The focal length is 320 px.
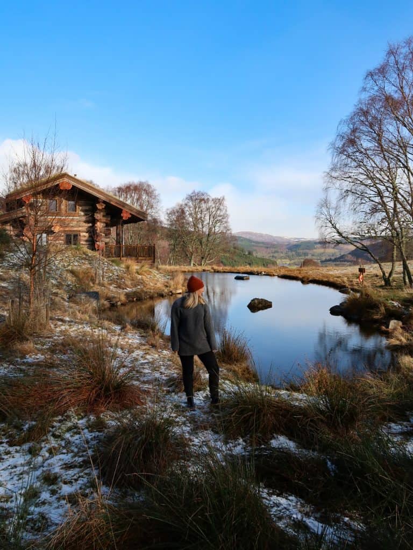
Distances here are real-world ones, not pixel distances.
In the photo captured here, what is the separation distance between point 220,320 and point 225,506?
10.7 metres

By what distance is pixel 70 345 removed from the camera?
21.7 ft

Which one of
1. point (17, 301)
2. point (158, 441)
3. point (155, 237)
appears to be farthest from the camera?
point (155, 237)

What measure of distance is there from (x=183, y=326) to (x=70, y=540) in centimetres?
267

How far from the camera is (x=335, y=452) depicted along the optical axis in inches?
118

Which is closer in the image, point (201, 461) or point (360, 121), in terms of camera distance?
point (201, 461)

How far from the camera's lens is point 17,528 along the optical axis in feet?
6.79

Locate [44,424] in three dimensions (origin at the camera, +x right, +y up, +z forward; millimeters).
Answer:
(-1759, -1630, 3531)

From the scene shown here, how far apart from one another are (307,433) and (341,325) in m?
9.79

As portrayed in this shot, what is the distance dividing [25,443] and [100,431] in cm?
73

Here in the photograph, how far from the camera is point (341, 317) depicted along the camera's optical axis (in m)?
13.9

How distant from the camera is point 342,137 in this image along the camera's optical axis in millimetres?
17578

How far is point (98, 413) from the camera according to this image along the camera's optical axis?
3949 millimetres

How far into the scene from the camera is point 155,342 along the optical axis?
8.02 meters

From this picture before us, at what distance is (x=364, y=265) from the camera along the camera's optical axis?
39.2m

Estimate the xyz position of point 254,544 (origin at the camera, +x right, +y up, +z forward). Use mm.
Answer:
(277, -1552, 1866)

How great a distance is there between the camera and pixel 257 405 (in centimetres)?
389

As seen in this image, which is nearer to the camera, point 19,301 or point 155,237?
point 19,301

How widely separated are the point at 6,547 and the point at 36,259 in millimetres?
8034

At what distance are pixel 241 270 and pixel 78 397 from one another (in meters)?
38.2

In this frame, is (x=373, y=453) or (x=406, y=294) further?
(x=406, y=294)

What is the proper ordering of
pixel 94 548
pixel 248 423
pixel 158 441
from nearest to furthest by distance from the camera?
pixel 94 548
pixel 158 441
pixel 248 423

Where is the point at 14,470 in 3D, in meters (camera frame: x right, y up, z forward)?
(-1.72, -1.75, 2.90)
